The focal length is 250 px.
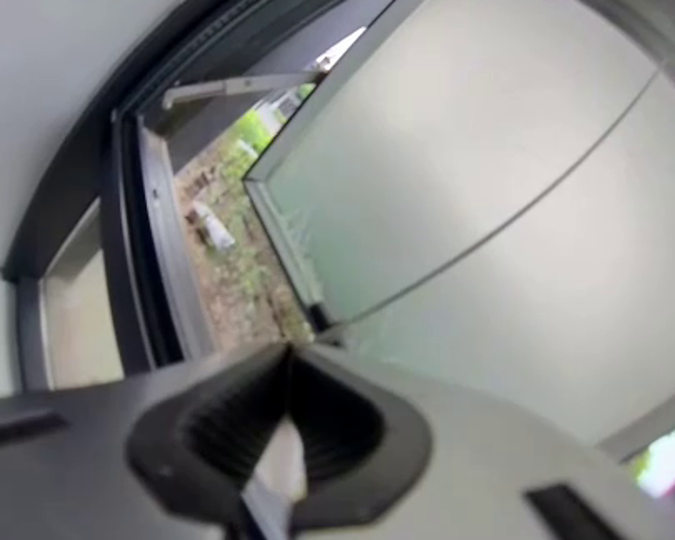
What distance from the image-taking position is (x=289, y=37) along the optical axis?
1.042ft

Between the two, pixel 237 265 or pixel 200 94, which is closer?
pixel 200 94

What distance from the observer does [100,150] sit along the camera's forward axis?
0.276 metres

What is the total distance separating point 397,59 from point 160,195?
1.568ft

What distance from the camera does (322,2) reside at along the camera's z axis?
0.903 feet

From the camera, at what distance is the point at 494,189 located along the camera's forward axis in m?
0.336

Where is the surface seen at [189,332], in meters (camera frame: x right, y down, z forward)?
(-0.139, 0.065, 0.216)

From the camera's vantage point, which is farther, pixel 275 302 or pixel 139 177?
pixel 275 302

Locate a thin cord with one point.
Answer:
(452, 264)

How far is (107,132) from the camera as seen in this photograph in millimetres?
259

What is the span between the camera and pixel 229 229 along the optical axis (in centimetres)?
191.5

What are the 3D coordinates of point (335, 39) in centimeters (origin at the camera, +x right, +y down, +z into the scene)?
(1.9, -45.0, 37.5)

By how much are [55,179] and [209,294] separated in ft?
4.576

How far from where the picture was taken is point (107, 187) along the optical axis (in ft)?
0.773

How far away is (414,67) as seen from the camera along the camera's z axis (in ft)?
1.173

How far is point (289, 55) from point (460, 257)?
463mm

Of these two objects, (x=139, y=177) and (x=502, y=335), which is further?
(x=502, y=335)

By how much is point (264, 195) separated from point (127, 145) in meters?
0.329
